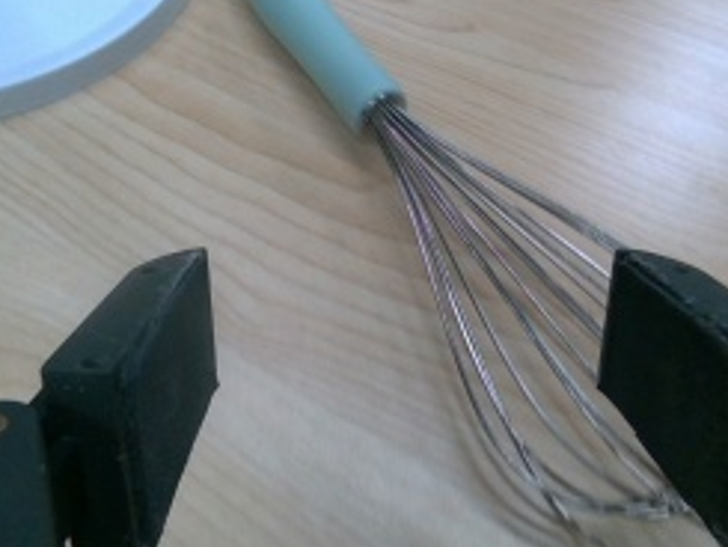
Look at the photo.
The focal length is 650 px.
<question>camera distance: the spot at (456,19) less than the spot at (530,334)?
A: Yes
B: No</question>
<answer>B</answer>
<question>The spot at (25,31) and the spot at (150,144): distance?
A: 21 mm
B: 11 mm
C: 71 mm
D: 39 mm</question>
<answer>C</answer>
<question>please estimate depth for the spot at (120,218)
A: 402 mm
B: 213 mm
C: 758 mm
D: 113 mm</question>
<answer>B</answer>
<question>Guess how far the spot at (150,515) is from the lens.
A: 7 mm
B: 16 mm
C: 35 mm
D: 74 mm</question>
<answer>D</answer>
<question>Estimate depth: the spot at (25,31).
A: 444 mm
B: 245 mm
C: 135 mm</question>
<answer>B</answer>
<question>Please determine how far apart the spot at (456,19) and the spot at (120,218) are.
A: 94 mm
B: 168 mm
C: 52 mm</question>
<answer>B</answer>
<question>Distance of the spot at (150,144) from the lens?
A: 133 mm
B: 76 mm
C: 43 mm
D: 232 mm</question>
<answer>D</answer>
